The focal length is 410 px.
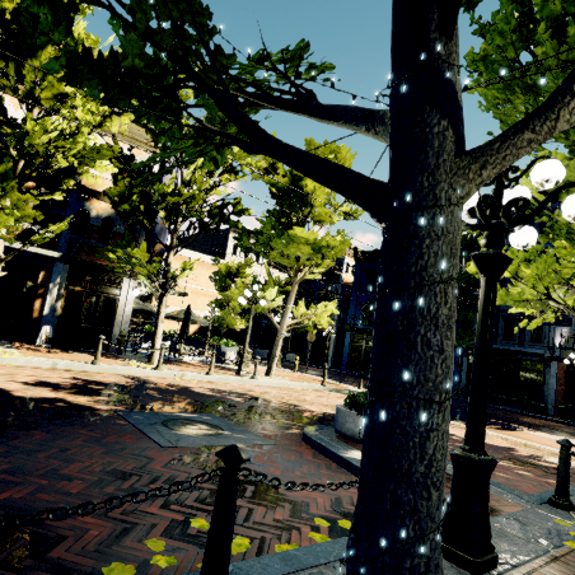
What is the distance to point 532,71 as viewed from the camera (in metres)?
5.76

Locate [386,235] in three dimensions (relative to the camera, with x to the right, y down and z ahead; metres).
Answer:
(0.41, -0.22, 1.77)

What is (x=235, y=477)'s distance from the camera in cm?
237

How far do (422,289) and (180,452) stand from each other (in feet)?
15.8

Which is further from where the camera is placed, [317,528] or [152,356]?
[152,356]

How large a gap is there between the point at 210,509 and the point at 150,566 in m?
1.12

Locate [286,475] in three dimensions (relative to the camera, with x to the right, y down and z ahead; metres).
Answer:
(-0.03, 2.43, 5.29)

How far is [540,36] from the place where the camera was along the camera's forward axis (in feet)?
16.3

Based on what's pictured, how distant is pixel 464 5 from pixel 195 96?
601 centimetres

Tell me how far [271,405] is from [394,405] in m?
9.73

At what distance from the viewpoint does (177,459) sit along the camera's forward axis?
505cm

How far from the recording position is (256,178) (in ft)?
59.6

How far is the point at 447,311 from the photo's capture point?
163 centimetres

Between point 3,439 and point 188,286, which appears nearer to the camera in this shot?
point 3,439

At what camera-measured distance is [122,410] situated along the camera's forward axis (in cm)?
716

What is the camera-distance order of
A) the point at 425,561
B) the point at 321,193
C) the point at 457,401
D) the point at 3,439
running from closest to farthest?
the point at 425,561 → the point at 3,439 → the point at 321,193 → the point at 457,401

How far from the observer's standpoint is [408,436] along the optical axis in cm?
154

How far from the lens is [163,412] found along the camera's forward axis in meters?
7.49

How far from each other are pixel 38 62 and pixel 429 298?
1223cm

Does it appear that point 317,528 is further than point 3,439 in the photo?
No

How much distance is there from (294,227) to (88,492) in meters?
12.5

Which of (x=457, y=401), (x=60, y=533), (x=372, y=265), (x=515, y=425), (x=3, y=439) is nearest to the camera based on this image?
(x=60, y=533)

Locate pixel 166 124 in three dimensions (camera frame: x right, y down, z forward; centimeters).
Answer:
(-98, -131, 319)
